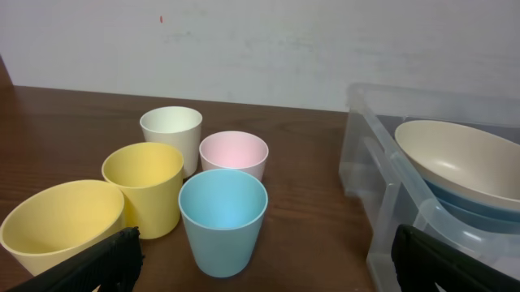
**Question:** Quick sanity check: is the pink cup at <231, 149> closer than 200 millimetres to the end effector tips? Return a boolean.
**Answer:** False

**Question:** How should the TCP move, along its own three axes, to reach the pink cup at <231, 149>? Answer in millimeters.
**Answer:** left 38, then down 78, then forward 228

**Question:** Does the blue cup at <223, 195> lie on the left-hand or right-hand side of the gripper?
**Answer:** left

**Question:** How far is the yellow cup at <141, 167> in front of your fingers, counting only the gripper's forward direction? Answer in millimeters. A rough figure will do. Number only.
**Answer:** 184

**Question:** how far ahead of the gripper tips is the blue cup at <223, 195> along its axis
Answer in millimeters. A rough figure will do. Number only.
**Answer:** 152

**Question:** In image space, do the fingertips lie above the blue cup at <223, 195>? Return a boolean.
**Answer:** False

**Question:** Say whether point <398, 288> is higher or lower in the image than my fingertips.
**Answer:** Lower

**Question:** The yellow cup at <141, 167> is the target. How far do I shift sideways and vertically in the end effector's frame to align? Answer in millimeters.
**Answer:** left 135, then down 79

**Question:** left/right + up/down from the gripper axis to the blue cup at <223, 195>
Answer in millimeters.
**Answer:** left 40, then down 93

